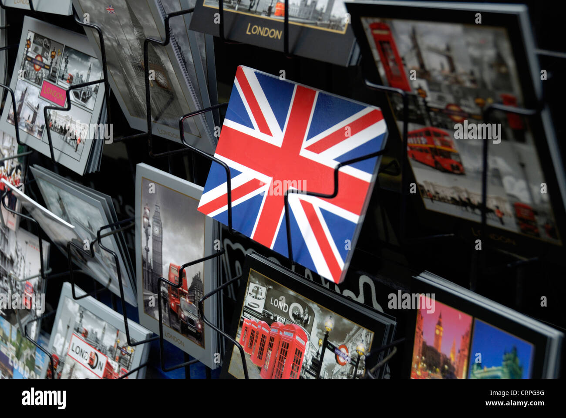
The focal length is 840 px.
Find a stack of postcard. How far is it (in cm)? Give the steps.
Location: (167, 259)
Opposite edges: (159, 170), (200, 361)
Size in the image = √((200 − 159)² + (361 − 170)²) = 195 px
Physical size ≈ 16.3 cm
Depth = focal length × physical size / size in the image = 840 × 16.3 / 195 = 70.2 cm
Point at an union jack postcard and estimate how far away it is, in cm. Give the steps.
Location: (300, 162)
Opposite edges: (261, 72), (336, 281)
Size in the image = √((336 − 261)² + (281 − 72)²) = 222 px
Physical size ≈ 14.7 cm
Depth = focal length × physical size / size in the image = 840 × 14.7 / 222 = 55.6 cm
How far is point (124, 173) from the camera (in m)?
0.800
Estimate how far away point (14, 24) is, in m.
0.860
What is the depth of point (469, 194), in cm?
48.3
